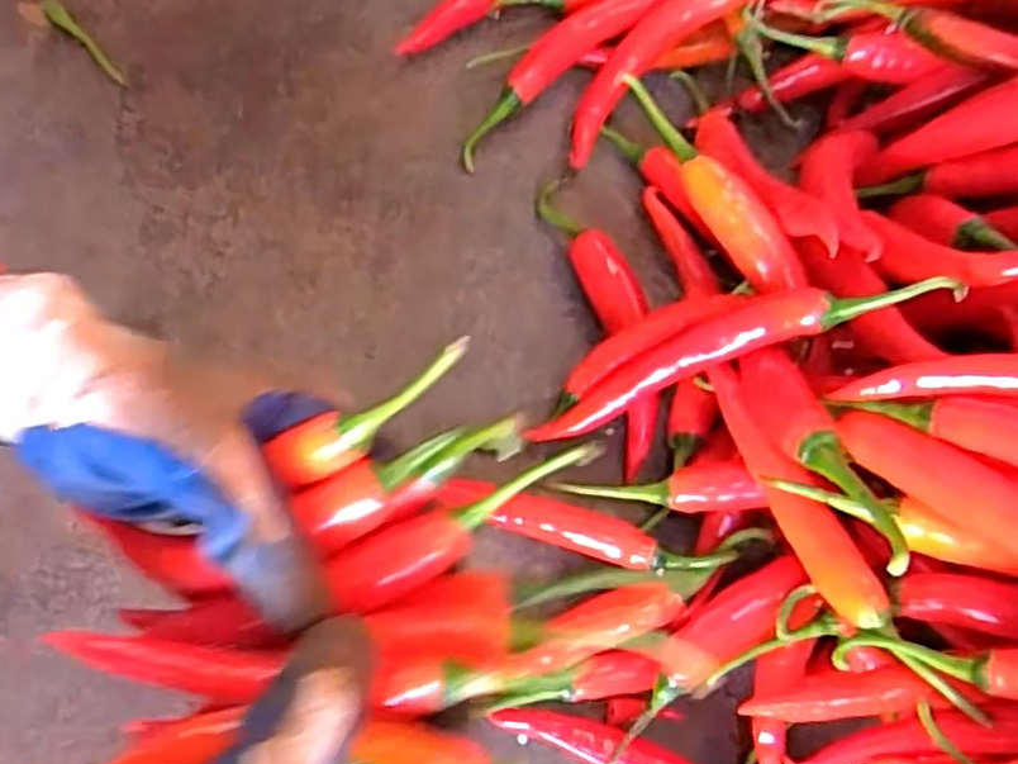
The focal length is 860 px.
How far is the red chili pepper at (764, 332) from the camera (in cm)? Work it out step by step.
Opposite edges: (528, 439), (947, 278)
Real size ≈ 17.9 cm
Apparent size = √((947 - 528)² + (439 - 278)²) = 449 px
Depth = focal length · real size / apparent size = 860 · 17.9 / 449 = 34.3 cm
